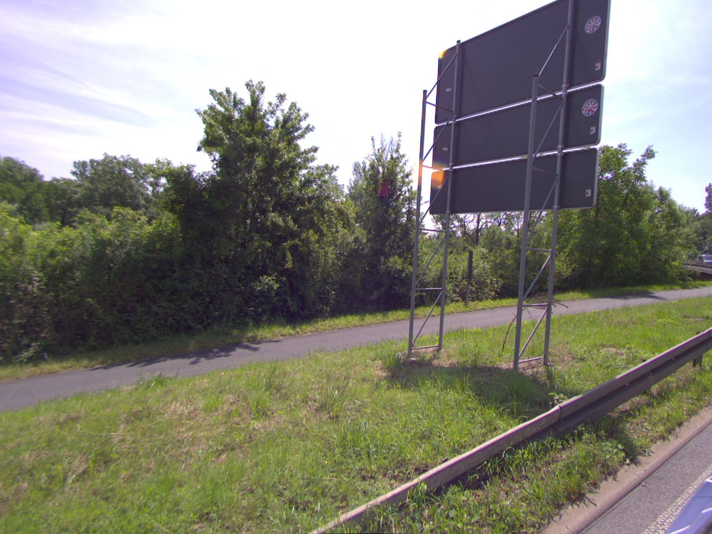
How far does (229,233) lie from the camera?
11.7 meters

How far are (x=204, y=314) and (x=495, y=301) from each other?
9684mm

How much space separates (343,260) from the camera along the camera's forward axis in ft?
45.2

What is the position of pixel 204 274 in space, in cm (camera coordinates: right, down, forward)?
(-374, 18, 1097)

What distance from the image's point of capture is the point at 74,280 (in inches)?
387

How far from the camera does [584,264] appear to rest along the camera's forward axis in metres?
20.8

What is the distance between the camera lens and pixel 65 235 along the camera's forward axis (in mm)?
10766

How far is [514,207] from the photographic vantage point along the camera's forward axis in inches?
260

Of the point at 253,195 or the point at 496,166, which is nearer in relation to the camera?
the point at 496,166

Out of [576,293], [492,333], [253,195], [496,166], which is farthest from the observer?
[576,293]

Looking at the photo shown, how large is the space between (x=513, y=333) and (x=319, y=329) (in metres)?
4.93

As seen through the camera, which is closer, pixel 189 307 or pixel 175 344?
pixel 175 344

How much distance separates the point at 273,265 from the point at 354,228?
372 centimetres

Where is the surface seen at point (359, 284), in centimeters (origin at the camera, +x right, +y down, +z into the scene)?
(11, 51, 1382)

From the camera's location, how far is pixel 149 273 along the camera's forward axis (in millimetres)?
10666

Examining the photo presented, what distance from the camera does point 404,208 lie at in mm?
15923

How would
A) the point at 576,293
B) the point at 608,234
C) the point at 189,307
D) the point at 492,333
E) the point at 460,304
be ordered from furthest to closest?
1. the point at 608,234
2. the point at 576,293
3. the point at 460,304
4. the point at 189,307
5. the point at 492,333

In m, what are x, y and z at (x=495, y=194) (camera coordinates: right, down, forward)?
(2.21, -1.10, 6.92)

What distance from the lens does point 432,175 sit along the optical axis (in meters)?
8.01

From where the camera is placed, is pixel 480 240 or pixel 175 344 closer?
pixel 175 344

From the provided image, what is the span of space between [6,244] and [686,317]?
50.0 ft

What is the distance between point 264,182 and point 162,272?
11.3 ft

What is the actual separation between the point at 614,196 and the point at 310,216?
15403mm
